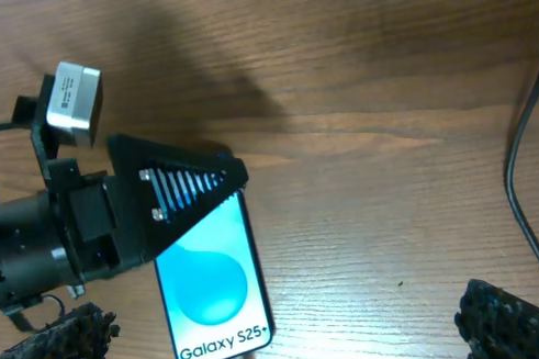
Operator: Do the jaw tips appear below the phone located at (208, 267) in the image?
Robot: yes
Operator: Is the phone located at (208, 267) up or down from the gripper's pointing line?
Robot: down
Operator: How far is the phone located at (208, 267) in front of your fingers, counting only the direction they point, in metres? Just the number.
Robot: 0.165
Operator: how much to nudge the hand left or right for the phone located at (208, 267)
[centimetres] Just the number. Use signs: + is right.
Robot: -5.0
